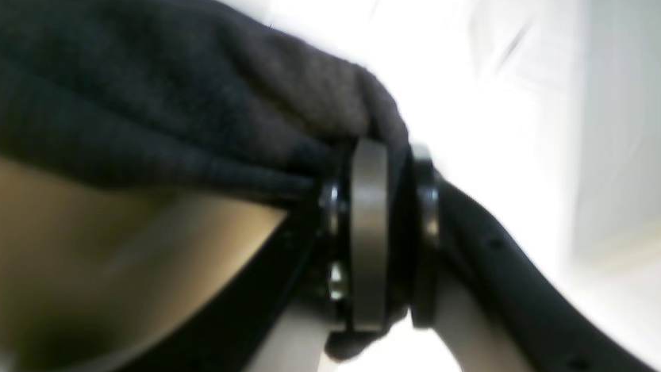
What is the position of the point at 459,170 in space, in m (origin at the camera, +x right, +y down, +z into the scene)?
(0.142, -0.017, 0.464)

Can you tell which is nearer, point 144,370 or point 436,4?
point 144,370

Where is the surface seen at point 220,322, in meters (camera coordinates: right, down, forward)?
(-0.016, 0.020, 0.066)

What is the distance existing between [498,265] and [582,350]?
0.065 ft

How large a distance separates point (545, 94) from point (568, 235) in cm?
19.0

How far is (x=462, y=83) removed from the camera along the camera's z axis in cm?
51.3

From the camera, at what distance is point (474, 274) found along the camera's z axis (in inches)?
2.77

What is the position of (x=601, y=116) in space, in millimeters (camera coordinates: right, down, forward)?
(334, -87, 502)

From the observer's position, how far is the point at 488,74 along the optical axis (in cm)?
52.8

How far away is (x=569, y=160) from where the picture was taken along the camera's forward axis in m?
0.504

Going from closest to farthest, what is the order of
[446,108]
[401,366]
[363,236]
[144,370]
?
[144,370] < [363,236] < [401,366] < [446,108]

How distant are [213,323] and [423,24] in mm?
543

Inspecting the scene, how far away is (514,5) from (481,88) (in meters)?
0.170

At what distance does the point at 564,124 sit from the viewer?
0.515m

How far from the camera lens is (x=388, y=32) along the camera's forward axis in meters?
0.528

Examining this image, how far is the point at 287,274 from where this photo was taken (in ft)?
0.247

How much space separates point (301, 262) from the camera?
0.256 ft

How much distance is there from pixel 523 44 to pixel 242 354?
0.607 m

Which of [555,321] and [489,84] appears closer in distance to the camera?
[555,321]

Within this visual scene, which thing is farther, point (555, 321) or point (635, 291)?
point (635, 291)

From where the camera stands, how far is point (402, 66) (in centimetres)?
50.9

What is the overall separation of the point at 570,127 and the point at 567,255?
175mm

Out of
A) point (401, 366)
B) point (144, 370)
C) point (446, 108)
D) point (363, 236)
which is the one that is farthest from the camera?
point (446, 108)
